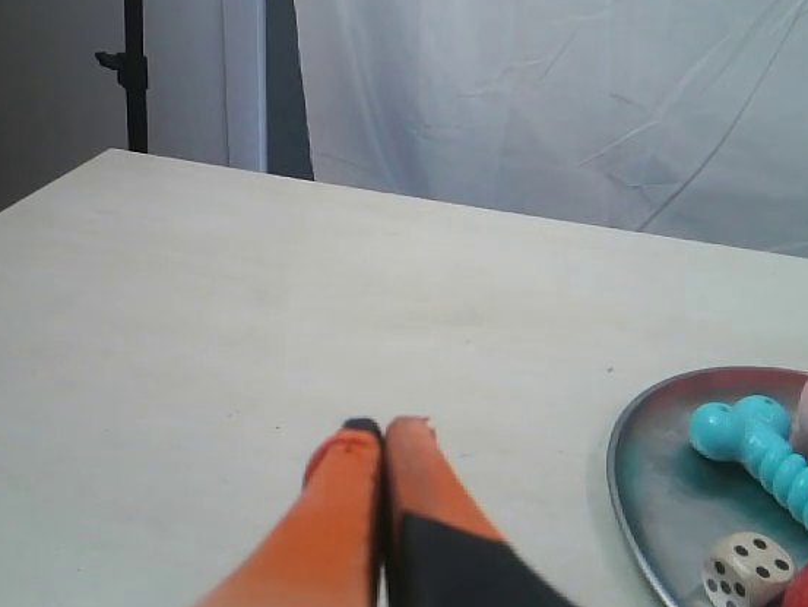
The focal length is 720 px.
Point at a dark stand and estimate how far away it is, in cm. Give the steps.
Position in the image: (135, 62)
Endpoints: (97, 58), (145, 55)
Size in the image = √((145 − 97)² + (58 − 55)²) = 48 px
Physical size ≈ 5.7 cm
Distance = focal length × physical size ÷ size in the image = 720 × 5.7 ÷ 48 = 85.5 cm
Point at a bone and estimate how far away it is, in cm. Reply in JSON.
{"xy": [776, 458], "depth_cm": 37.3}
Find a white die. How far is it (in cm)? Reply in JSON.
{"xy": [747, 575], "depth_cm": 31.0}
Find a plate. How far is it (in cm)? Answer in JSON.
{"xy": [652, 471], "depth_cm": 39.3}
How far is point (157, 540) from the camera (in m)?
0.33
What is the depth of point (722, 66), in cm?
74.4
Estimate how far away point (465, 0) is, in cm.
76.2
